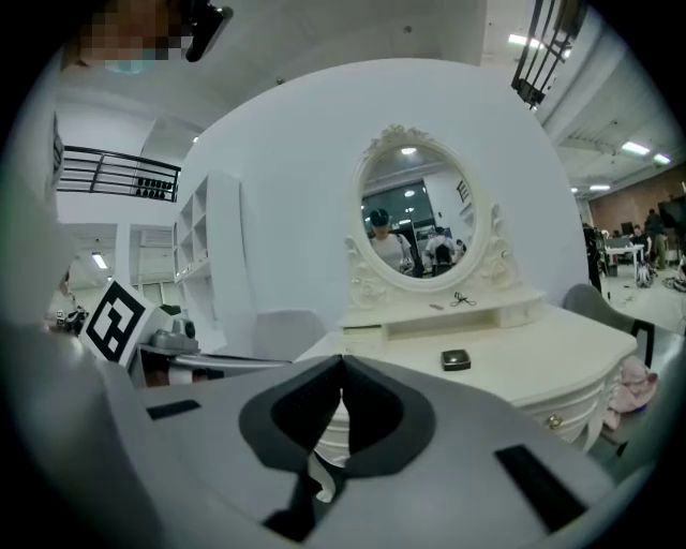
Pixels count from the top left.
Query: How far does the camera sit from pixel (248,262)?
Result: Roughly 99.1 centimetres
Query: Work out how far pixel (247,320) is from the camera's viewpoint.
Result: Roughly 92.0 centimetres
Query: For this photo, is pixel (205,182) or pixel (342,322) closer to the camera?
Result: Pixel (342,322)
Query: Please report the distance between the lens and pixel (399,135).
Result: Roughly 52.6 centimetres
